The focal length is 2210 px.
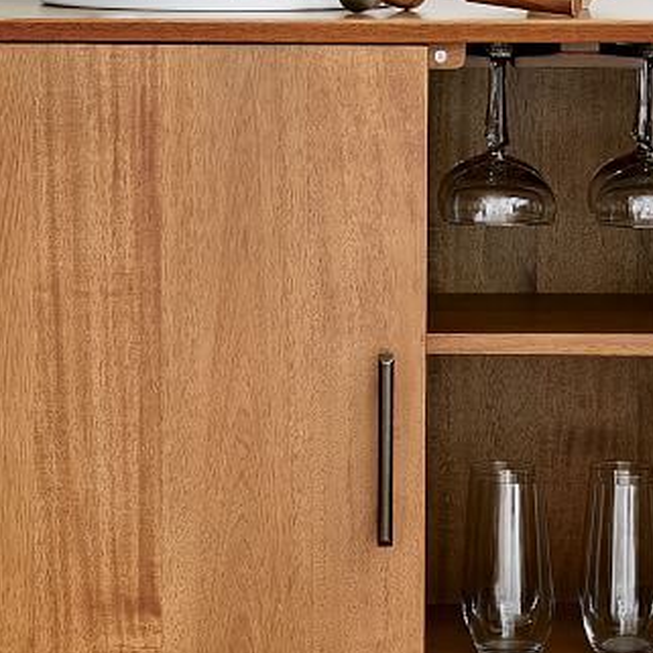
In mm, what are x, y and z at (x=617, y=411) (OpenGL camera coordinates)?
(350, -102, -2649)

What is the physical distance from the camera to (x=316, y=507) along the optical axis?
85.1 inches

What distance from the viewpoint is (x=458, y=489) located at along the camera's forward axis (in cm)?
266

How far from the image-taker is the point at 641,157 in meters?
2.39

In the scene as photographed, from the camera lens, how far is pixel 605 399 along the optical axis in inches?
104

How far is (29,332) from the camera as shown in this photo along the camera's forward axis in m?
2.15

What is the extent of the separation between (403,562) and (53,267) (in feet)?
1.46

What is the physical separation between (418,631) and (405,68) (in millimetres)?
551

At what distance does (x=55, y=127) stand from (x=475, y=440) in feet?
2.50

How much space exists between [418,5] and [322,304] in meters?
0.35

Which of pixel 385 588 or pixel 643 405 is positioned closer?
pixel 385 588

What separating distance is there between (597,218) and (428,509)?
1.48ft

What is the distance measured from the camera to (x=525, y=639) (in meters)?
2.34

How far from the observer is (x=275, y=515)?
216 cm

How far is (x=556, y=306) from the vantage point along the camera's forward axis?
2497 mm

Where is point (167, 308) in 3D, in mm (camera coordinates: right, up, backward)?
(-152, 17, -2143)

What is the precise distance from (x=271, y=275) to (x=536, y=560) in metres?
0.45

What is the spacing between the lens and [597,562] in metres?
2.36

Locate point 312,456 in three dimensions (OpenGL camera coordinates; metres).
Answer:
(-0.01, -0.13, -2.16)

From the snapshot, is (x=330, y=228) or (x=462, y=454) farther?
(x=462, y=454)
